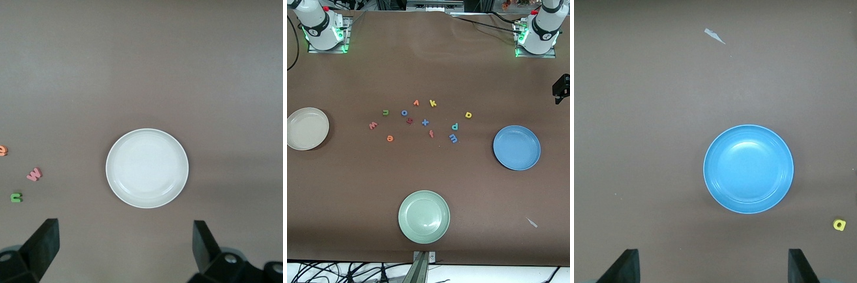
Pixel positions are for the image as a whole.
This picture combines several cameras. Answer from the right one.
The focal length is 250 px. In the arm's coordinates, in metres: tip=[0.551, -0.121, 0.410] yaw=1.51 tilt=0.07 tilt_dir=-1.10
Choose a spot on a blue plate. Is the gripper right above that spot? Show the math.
Blue plate: at (749, 169)
Going straight down, the gripper lands at: (737, 164)
Gap right in the image ≈ 0.027 m
Gap up in the image ≈ -0.011 m
Image right, in the arm's axes = (cos(yaw), sin(yaw)) = (cos(1.51), sin(1.51)) = (0.061, 0.998)
Image up, in the arm's axes = (-sin(yaw), cos(yaw)) = (-0.998, 0.061)
Move = gap right * image right + gap up * image up = 0.027 * (0.061, 0.998) + (-0.011) * (-0.998, 0.061) = (0.013, 0.026) m
New position = tip + move = (0.551, -0.121) + (0.013, 0.026) = (0.564, -0.095) m
Distance to move = sqrt(0.013^2 + 0.026^2) = 0.029 m
Lined up (within 0.02 m)? 0.029 >= 0.02, so no
